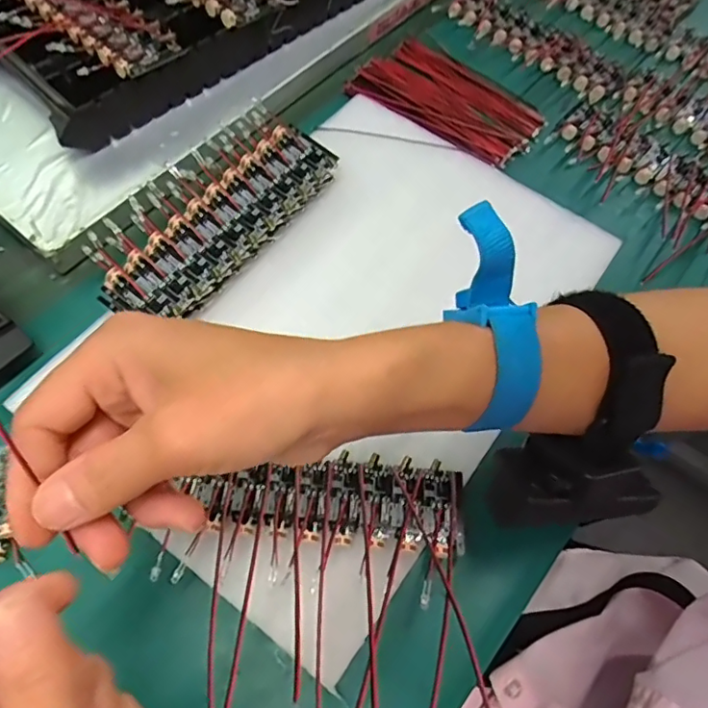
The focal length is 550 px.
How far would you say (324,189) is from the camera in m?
0.36

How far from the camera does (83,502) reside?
15.9cm

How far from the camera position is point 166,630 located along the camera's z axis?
0.898ft

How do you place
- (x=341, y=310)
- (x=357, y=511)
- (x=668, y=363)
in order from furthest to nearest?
(x=341, y=310), (x=357, y=511), (x=668, y=363)

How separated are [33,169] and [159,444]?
0.28m

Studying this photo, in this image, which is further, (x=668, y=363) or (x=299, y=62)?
(x=299, y=62)

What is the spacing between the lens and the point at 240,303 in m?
0.32

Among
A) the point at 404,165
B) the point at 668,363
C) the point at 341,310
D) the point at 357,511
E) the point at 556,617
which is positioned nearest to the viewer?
the point at 668,363

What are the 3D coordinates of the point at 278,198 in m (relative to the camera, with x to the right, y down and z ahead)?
(-0.047, -0.096, 0.341)

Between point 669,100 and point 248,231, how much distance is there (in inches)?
14.25

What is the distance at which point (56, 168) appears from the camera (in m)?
0.35

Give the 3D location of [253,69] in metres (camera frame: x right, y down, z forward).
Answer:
(-0.074, -0.209, 0.404)

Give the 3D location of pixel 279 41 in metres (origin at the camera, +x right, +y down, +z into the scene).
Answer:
(-0.056, -0.233, 0.411)

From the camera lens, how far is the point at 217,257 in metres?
0.32

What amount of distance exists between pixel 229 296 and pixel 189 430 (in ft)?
0.60

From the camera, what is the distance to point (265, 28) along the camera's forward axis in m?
0.40

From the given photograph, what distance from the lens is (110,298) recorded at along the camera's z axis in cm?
30.1

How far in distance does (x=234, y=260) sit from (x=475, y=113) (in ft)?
0.75

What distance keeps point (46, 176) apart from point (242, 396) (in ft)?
0.92

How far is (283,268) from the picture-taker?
0.34m

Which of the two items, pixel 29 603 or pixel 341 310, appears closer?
pixel 29 603

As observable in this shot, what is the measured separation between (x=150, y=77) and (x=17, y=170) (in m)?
0.10

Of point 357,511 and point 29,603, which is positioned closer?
point 29,603
